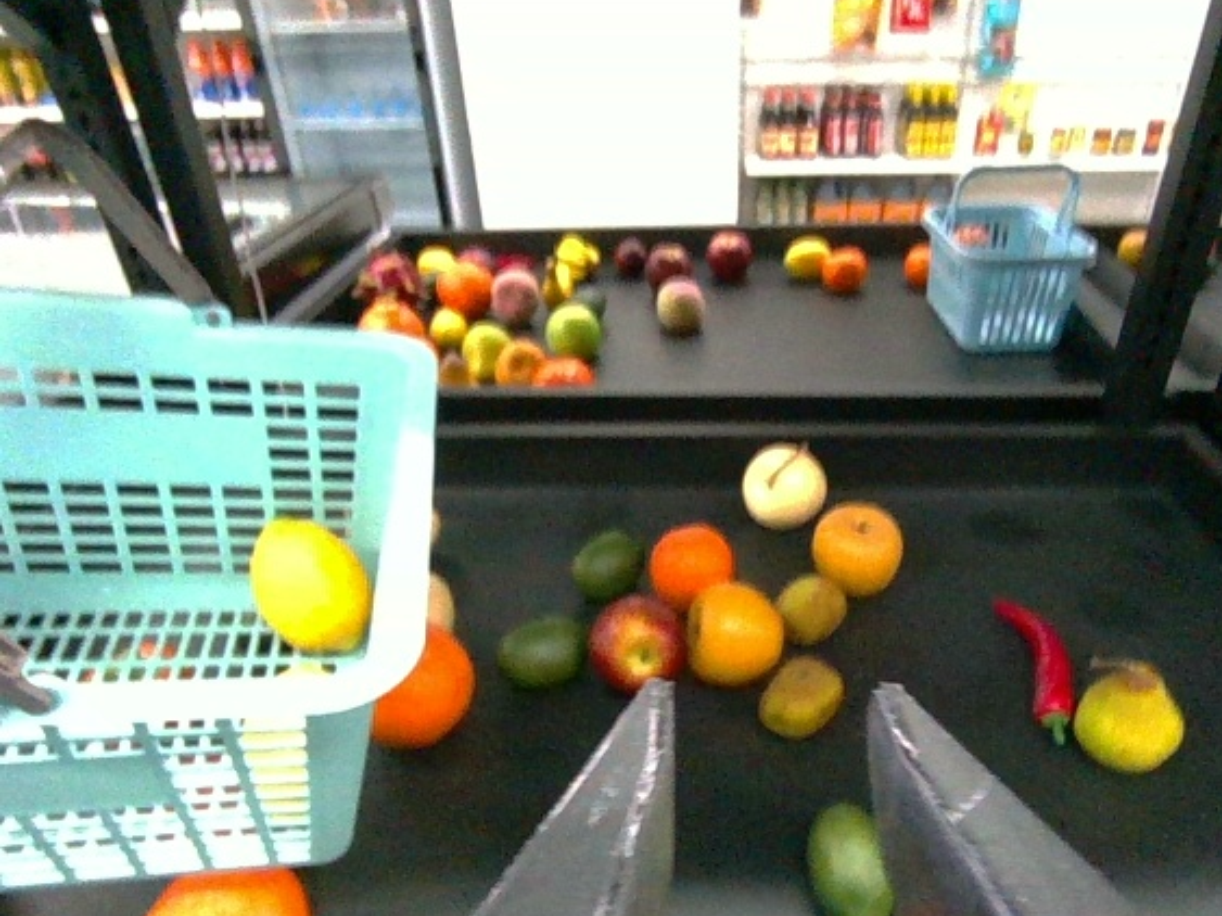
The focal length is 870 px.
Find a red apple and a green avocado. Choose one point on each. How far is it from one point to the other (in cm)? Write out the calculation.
Red apple: pixel (637, 639), depth ≈ 71.6 cm
Green avocado: pixel (845, 864), depth ≈ 54.9 cm
Gap across the image ≈ 18.8 cm
Depth gap = 71.6 − 54.9 = 16.7 cm
Total distance = √(gap across the image² + depth gap²) = √(18.8² + 16.7²) = 25.1 cm
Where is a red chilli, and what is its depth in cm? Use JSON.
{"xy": [1040, 660], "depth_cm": 74.2}
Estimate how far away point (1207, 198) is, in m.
0.87
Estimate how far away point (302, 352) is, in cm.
54.0
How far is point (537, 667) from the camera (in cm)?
72.4
